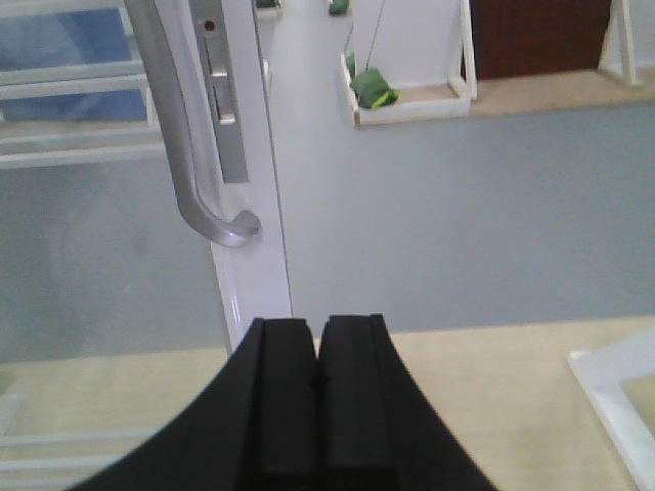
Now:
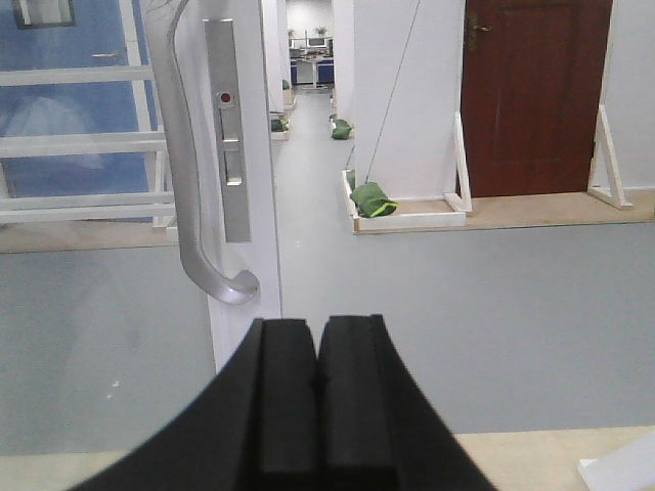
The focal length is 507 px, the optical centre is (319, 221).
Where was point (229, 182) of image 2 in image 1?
[222, 120]
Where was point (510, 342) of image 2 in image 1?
[509, 233]
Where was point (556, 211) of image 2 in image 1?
[564, 92]
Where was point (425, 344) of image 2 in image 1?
[426, 239]
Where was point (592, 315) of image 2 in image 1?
[593, 203]
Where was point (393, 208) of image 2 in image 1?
[395, 97]
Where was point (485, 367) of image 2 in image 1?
[484, 260]
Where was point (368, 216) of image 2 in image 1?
[369, 107]
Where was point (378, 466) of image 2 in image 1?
on the gripper
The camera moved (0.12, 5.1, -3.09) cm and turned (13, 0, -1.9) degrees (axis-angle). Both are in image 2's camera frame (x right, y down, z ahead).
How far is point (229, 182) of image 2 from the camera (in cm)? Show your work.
Match in image 1: (222, 120)
Lens distortion: small
Corrected for the turn = (222, 120) rotated by (-13, 0, 1.9) degrees = (225, 233)
Parallax in y = 233 - 182 = 51 px
Pixels from centre = 233 - 221 = 12 px
Depth = (focal length · move down - pixels from centre · move ahead) / parallax = (507 · 5.1 - 12 · (-3.09)) / 51 = (2585.7 - (-37.08)) / 51 = 2622.78 / 51 = 51.4 cm
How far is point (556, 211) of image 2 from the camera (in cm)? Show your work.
Match in image 1: (564, 92)
Lens distortion: small
Corrected for the turn = (564, 92) rotated by (-13, 0, 1.9) degrees = (559, 218)
Parallax in y = 218 - 211 = 7 px, too small to triangulate
Depth ≈ 288.3 cm
